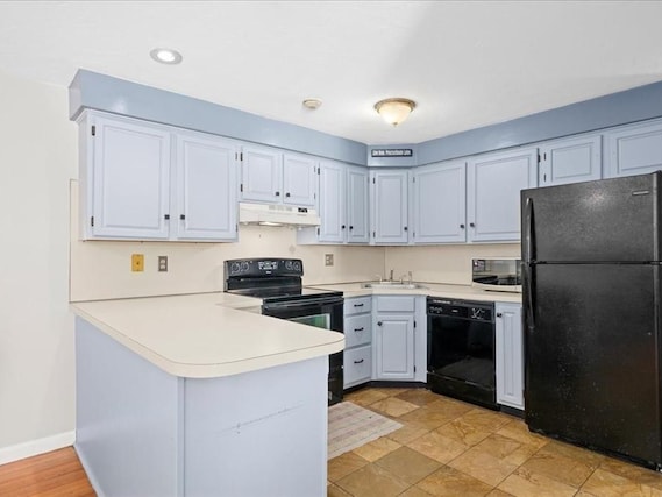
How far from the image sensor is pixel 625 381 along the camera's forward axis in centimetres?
235

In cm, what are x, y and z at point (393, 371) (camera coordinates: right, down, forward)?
(57, 112, 367)

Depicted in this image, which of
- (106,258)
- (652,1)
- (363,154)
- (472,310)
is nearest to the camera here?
(652,1)

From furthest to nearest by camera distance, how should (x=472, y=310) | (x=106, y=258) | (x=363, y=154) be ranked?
(x=363, y=154)
(x=472, y=310)
(x=106, y=258)

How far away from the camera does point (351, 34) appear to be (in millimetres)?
2034

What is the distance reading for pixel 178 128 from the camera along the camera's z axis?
9.28 feet

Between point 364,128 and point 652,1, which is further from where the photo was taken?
point 364,128

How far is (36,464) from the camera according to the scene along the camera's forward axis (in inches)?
95.5

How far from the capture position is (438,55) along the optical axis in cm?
226

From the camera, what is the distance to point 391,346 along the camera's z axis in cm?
368

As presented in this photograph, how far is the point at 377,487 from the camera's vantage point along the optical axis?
2160 millimetres

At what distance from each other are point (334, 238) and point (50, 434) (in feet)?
8.33

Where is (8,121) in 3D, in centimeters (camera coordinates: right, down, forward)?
(-194, -77, 246)

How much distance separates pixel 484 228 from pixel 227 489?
2.95 m

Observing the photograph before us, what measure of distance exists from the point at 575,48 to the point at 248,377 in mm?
2339

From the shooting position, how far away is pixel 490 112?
3.19 m

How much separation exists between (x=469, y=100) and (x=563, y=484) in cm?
248

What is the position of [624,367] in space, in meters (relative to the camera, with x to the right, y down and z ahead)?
(1.71, 0.69, 2.36)

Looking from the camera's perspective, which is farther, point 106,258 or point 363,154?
point 363,154

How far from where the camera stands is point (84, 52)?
222cm

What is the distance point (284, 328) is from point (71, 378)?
1852mm

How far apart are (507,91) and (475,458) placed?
2.39 metres

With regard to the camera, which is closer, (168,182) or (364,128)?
(168,182)
